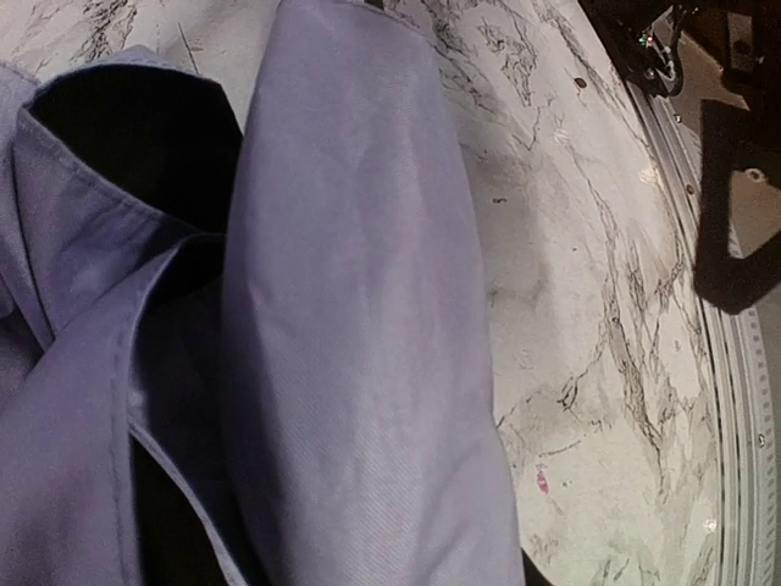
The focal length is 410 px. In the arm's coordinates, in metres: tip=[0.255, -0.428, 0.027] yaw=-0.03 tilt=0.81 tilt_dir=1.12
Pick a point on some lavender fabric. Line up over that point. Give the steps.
Lavender fabric: at (259, 320)
Spot straight below the gripper: (373, 500)
Gap right in the picture ≈ -0.036 m
Gap up in the picture ≈ 0.040 m
Picture right, in the arm's axes = (cos(yaw), sin(yaw)) = (cos(-0.03), sin(-0.03)) = (1.000, -0.030)
Picture up, in the arm's axes = (-sin(yaw), cos(yaw)) = (0.030, 1.000)
Move = gap right × picture right + gap up × picture up = -0.036 × (1.000, -0.030) + 0.040 × (0.030, 1.000) = (-0.035, 0.041) m
Goal = tip + move = (0.255, -0.428) + (-0.035, 0.041) = (0.220, -0.387) m
Length of the move = √((-0.035)² + 0.041²) = 0.054 m
Lined up to begin with (within 0.02 m)? 0.054 ≥ 0.02, so no
